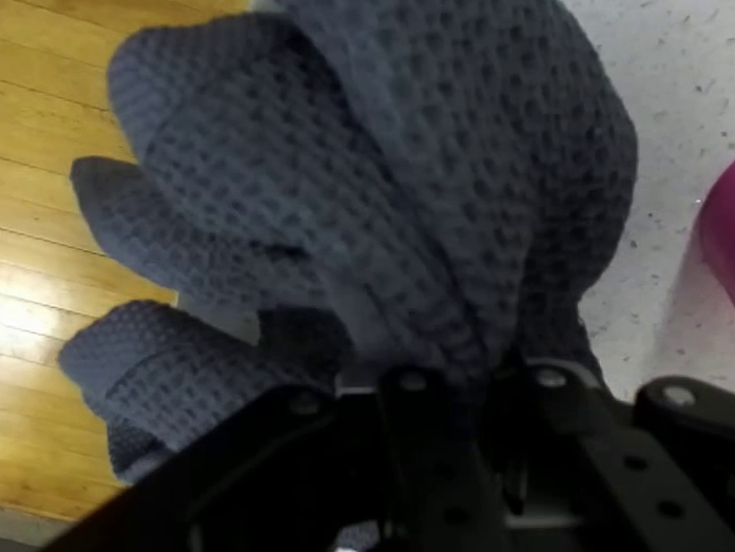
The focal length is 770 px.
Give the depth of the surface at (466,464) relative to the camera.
0.099 meters.
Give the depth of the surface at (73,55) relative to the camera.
1.034 meters.
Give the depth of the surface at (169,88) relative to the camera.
0.134 meters.
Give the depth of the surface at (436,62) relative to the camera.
0.123 meters.
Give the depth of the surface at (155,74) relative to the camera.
0.135 meters.
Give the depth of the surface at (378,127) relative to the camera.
0.127 meters.
